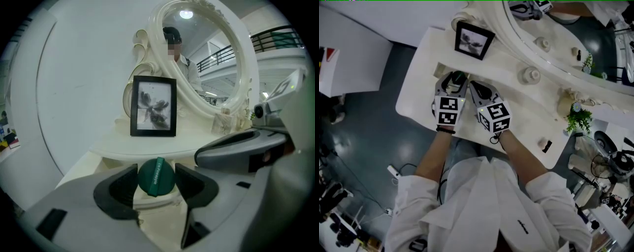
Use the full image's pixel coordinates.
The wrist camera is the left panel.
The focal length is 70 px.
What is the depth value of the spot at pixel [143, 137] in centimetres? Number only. 18
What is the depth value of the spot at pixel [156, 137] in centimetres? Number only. 18
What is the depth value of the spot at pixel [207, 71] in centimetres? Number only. 276
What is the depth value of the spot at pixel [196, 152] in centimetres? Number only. 9
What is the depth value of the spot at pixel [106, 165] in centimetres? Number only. 13
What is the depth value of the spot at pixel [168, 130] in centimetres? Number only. 18
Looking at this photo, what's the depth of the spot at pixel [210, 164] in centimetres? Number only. 7
